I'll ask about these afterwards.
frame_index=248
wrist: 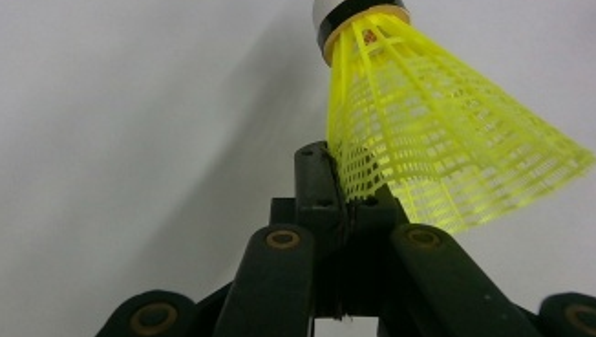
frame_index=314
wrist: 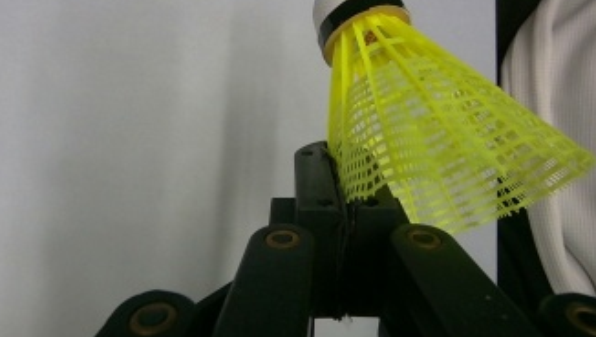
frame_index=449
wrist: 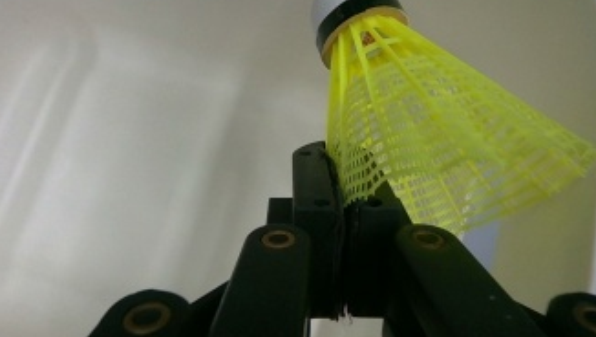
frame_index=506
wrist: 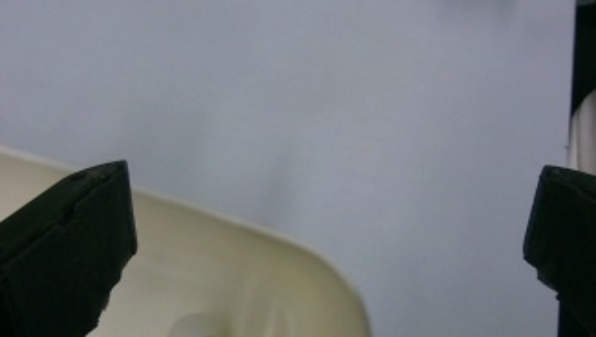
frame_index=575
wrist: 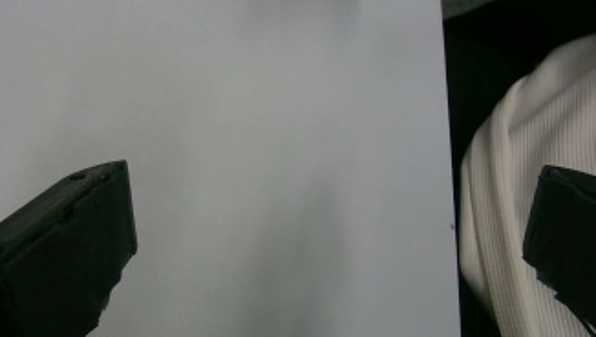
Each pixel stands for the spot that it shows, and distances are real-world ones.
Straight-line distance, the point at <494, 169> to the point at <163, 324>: 0.206 metres.
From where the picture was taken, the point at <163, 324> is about 0.159 metres away.
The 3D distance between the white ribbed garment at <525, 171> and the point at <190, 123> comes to 0.198 metres.
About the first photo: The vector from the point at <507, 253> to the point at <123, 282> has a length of 0.152 metres.
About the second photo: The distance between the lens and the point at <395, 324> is 0.076 metres.
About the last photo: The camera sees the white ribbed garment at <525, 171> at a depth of 0.242 metres.
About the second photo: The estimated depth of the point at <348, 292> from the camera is 0.085 metres.
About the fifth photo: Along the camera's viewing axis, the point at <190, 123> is 0.196 metres out.
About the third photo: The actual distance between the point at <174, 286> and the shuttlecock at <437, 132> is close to 0.182 metres.
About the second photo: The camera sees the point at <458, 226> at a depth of 0.096 metres.
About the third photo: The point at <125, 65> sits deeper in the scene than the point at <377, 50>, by 0.147 metres.
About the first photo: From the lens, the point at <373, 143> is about 0.089 metres away.
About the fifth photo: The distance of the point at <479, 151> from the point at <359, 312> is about 0.147 metres.
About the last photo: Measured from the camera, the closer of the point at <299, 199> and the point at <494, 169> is the point at <299, 199>.
